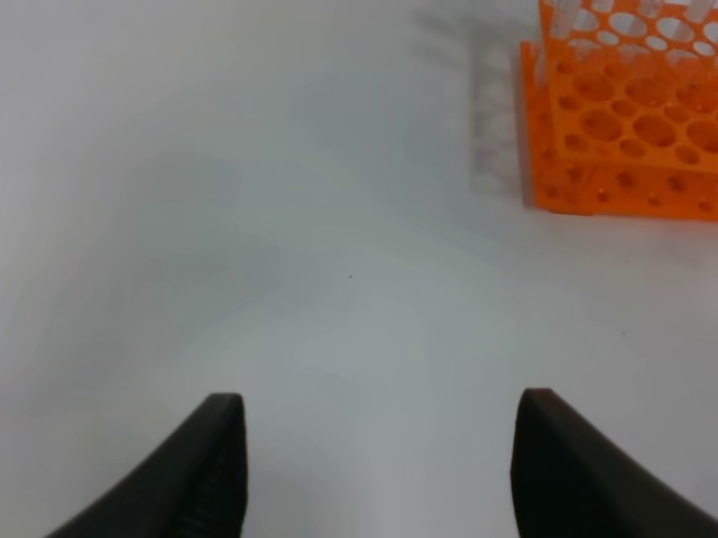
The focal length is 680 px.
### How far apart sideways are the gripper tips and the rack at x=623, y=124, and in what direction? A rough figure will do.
Should be 0.17 metres right.

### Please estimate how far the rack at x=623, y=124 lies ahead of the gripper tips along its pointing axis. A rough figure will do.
Still 0.34 metres.

